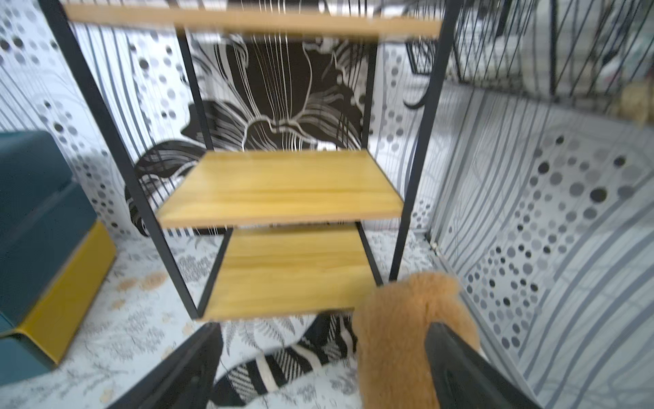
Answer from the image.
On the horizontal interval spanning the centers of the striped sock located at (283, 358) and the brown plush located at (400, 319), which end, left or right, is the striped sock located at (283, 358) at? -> left
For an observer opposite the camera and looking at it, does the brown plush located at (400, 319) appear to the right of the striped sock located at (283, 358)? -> no
